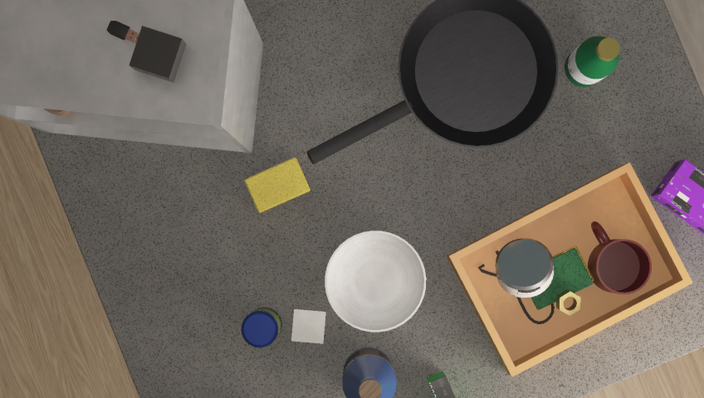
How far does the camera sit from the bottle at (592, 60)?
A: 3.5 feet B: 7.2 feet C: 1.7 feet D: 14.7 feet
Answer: B: 7.2 feet
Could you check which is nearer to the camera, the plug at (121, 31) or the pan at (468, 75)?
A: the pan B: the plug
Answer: B: the plug
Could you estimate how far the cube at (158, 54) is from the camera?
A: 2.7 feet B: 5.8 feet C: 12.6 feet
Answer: B: 5.8 feet
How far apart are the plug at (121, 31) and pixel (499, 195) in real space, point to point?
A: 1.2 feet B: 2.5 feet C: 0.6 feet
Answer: B: 2.5 feet
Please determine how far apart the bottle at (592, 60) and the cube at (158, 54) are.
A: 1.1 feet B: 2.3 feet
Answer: B: 2.3 feet
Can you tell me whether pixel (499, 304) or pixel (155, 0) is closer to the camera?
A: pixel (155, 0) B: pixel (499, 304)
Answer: A: pixel (155, 0)
